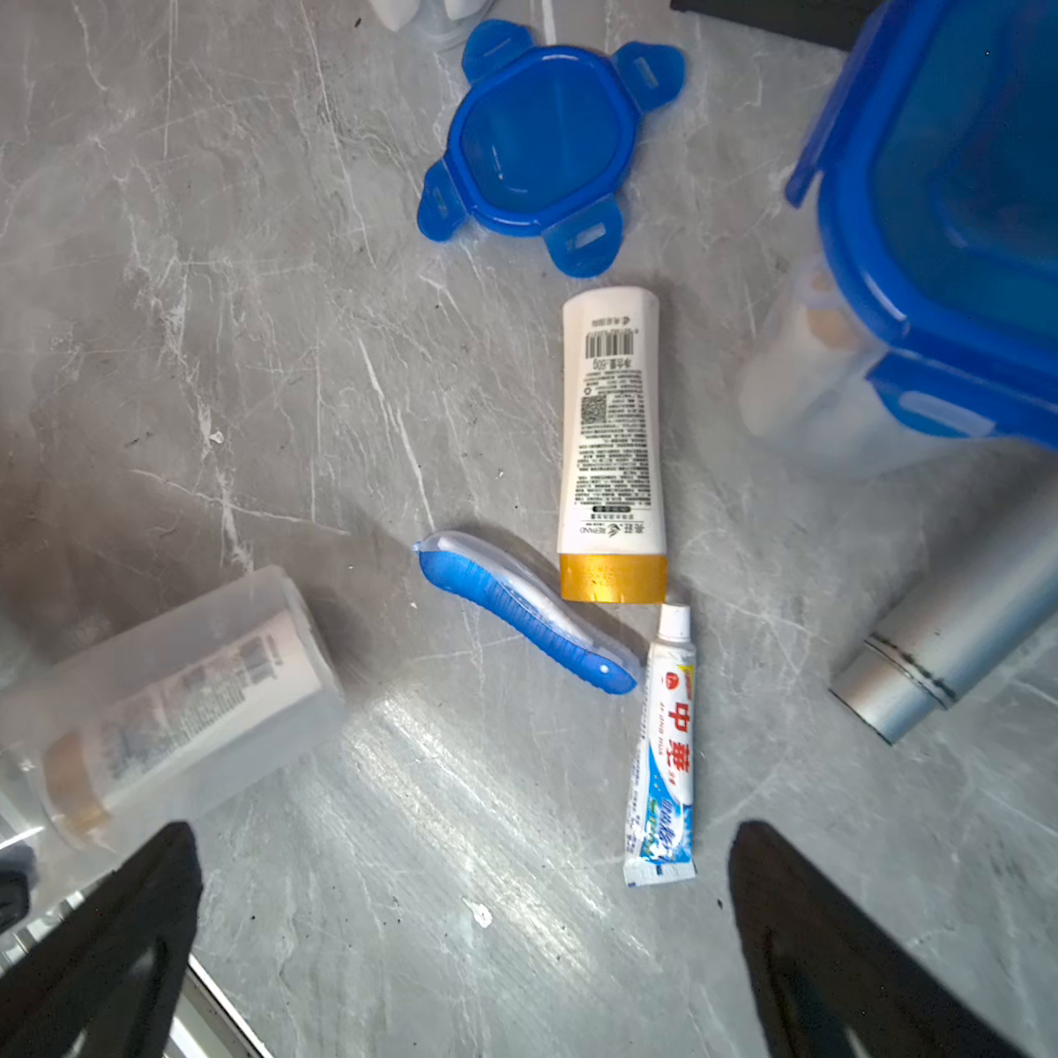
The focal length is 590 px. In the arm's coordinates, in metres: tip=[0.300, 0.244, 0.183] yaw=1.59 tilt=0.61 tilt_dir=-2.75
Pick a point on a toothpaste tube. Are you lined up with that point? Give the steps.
Toothpaste tube: at (661, 750)
Where the gripper would land if lowered straight down: (563, 683)
Error right in the picture ≈ 0.040 m
Error up in the picture ≈ -0.020 m
Picture right, in the arm's axes = (cos(yaw), sin(yaw)) = (cos(1.59), sin(1.59)) = (-0.019, 1.000)
Picture up, in the arm's axes = (-sin(yaw), cos(yaw)) = (-1.000, -0.019)
Move = error right × picture right + error up × picture up = 0.040 × (-0.019, 1.000) + (-0.020) × (-1.000, -0.019) = (0.019, 0.040) m
New position = tip + move = (0.300, 0.244) + (0.019, 0.040) = (0.319, 0.284) m
Distance to move = √(0.019² + 0.040²) = 0.044 m
Lined up (within 0.02 m)? 0.044 ≥ 0.02, so no
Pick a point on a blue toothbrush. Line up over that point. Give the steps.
Blue toothbrush: at (528, 607)
Where the gripper would land if lowered straight down: (563, 683)
Error right in the picture ≈ -0.013 m
Error up in the picture ≈ 0.030 m
Picture right, in the arm's axes = (cos(yaw), sin(yaw)) = (cos(1.59), sin(1.59)) = (-0.019, 1.000)
Picture up, in the arm's axes = (-sin(yaw), cos(yaw)) = (-1.000, -0.019)
Move = error right × picture right + error up × picture up = -0.013 × (-0.019, 1.000) + 0.030 × (-1.000, -0.019) = (-0.030, -0.014) m
New position = tip + move = (0.300, 0.244) + (-0.030, -0.014) = (0.270, 0.230) m
Distance to move = √((-0.030)² + (-0.014)²) = 0.033 m
Already lined up (within 0.02 m)? 0.033 ≥ 0.02, so no
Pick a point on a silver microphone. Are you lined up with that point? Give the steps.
Silver microphone: at (1009, 585)
Where the gripper would land if lowered straight down: (563, 683)
Error right in the picture ≈ 0.148 m
Error up in the picture ≈ 0.041 m
Picture right, in the arm's axes = (cos(yaw), sin(yaw)) = (cos(1.59), sin(1.59)) = (-0.019, 1.000)
Picture up, in the arm's axes = (-sin(yaw), cos(yaw)) = (-1.000, -0.019)
Move = error right × picture right + error up × picture up = 0.148 × (-0.019, 1.000) + 0.041 × (-1.000, -0.019) = (-0.044, 0.147) m
New position = tip + move = (0.300, 0.244) + (-0.044, 0.147) = (0.256, 0.391) m
Distance to move = √((-0.044)² + 0.147²) = 0.153 m
Lined up (within 0.02 m)? 0.153 ≥ 0.02, so no
